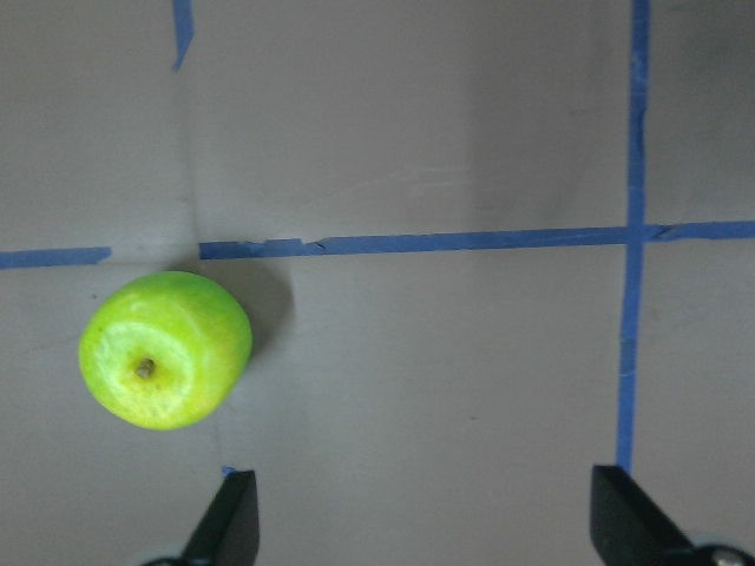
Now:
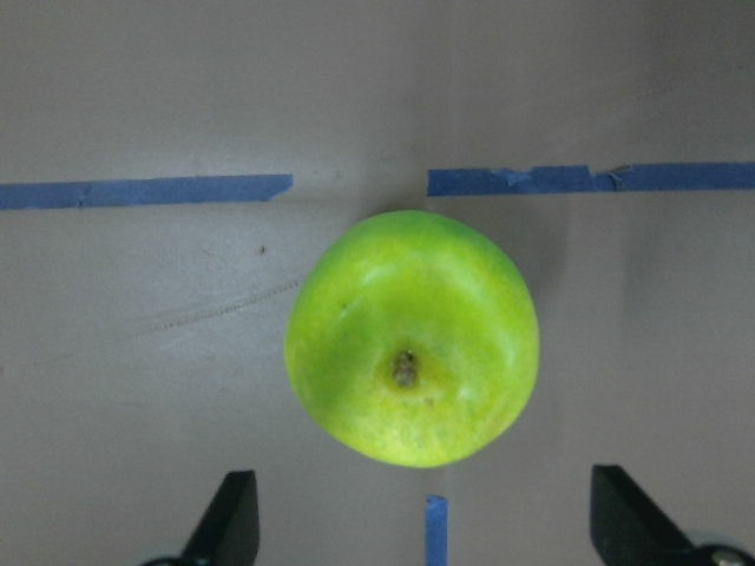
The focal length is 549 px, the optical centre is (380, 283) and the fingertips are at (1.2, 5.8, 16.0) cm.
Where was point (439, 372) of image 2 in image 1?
[164, 369]
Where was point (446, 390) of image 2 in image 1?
[167, 380]
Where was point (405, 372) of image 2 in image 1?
[143, 369]
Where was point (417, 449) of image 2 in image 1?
[153, 416]
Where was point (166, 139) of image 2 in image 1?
[28, 225]
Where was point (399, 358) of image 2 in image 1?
[141, 361]
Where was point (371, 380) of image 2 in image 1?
[124, 374]
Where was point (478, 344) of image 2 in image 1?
[185, 352]
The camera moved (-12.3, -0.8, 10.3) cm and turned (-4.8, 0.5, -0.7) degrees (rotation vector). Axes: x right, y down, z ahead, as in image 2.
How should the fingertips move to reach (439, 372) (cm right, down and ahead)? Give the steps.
Match in image 1: (164, 369)
Lens distortion: small
Corrected for the turn = (164, 369) rotated by (4.8, -0.5, 0.7) degrees = (160, 320)
Shift in x = 160 - 439 = -279 px
Pixels from centre = 160 - 380 = -220 px
Depth = (focal length * move right - pixels from centre * move ahead) / shift = (549 * (-12.3) - (-220) * 10.3) / (-279) = (-6752.7 - (-2266)) / (-279) = -4486.7 / (-279) = 16.1 cm
Right of the camera = (x - centre x) * depth / focal length = (439 - 380) * 16.1 / 549 = 1.7 cm
Down from the camera = (y - centre y) * depth / focal length = (372 - 283) * 16.1 / 549 = 2.6 cm
From the fingertips = (right, down, depth) - fingertips = (1.7, 2.6, 16.1) - (1.2, 5.8, 16.0) = (0.5, -3.2, 0.1) cm
Is that point where the fingertips would close? no
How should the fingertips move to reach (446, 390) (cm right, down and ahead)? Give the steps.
Match in image 1: (167, 380)
Lens distortion: small
Corrected for the turn = (167, 380) rotated by (4.8, -0.5, 0.7) degrees = (163, 331)
Shift in x = 163 - 446 = -283 px
Pixels from centre = 163 - 380 = -217 px
Depth = (focal length * move right - pixels from centre * move ahead) / shift = (549 * (-12.3) - (-217) * 10.3) / (-283) = (-6752.7 - (-2235.1)) / (-283) = -4517.6 / (-283) = 16.0 cm
Right of the camera = (x - centre x) * depth / focal length = (446 - 380) * 16.0 / 549 = 1.9 cm
Down from the camera = (y - centre y) * depth / focal length = (390 - 283) * 16.0 / 549 = 3.1 cm
From the fingertips = (right, down, depth) - fingertips = (1.9, 3.1, 16.0) - (1.2, 5.8, 16.0) = (0.7, -2.7, 0.0) cm
Is that point where the fingertips would close? no
